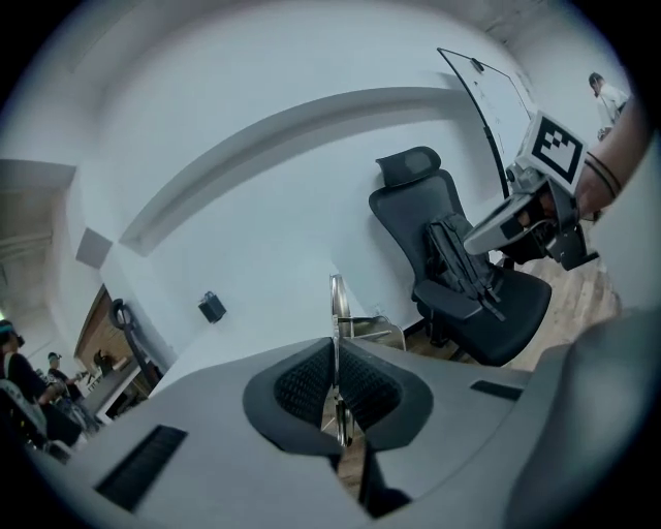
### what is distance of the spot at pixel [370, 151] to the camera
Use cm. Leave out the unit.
76.6

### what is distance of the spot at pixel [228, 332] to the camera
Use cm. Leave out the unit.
88.4

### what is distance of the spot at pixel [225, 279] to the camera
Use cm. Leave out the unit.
80.9

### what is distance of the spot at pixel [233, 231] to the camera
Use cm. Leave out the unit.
75.9

